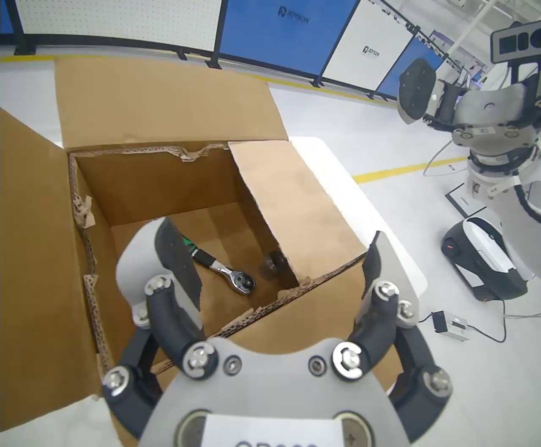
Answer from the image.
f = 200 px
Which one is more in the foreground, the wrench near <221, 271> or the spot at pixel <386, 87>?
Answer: the wrench near <221, 271>
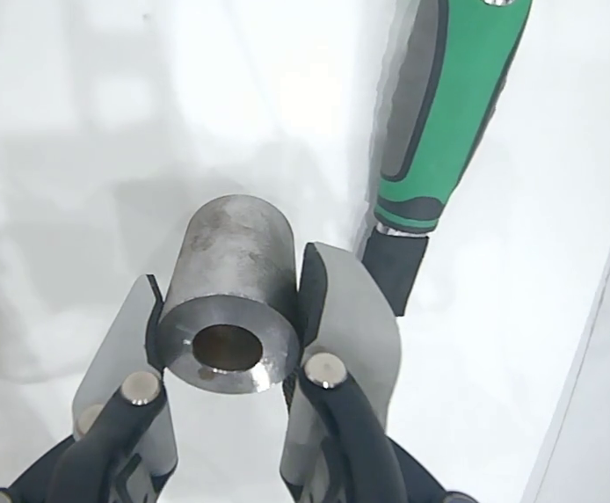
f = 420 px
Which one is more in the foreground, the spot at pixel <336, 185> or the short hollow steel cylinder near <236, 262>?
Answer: the short hollow steel cylinder near <236, 262>
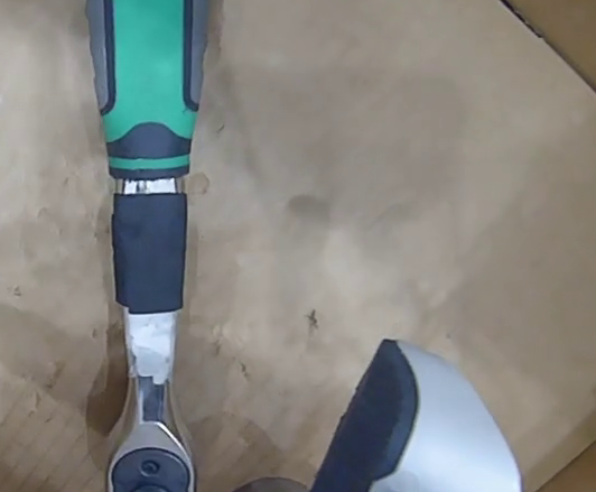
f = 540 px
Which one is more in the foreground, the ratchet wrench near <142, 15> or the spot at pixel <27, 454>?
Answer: the ratchet wrench near <142, 15>
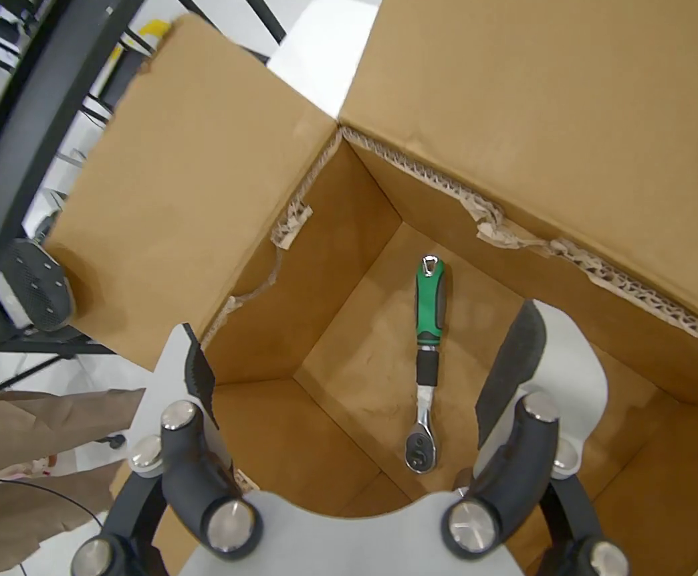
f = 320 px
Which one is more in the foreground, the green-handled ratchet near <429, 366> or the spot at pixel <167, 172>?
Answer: the spot at pixel <167, 172>
